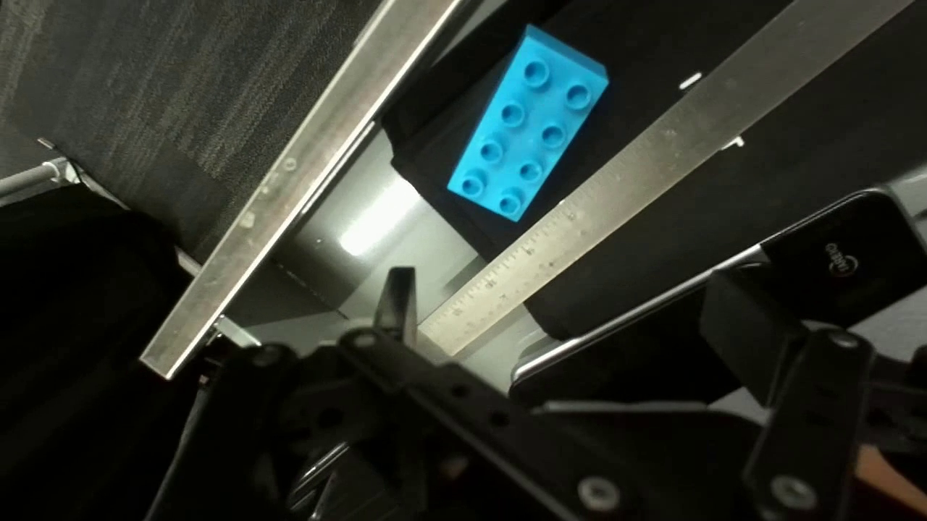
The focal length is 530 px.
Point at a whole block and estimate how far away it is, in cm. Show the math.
Position in the image: (528, 126)
Edge pixels: (488, 209), (571, 47)
Apparent size = sqrt((571 - 488)^2 + (209 - 47)^2) = 182 px
Actual size: about 6.9 cm
Depth = focal length * actual size / apparent size = 530 * 6.9 / 182 = 20.1 cm
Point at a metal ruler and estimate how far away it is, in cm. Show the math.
Position in the image: (615, 181)
Edge pixels: (641, 132), (679, 181)
Apparent size = sqrt((679 - 641)^2 + (181 - 132)^2) = 62 px
Actual size: about 2.6 cm
Depth = focal length * actual size / apparent size = 530 * 2.6 / 62 = 22.2 cm
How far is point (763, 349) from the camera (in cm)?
13.2
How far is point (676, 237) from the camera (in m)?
0.233
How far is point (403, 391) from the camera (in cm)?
9.2
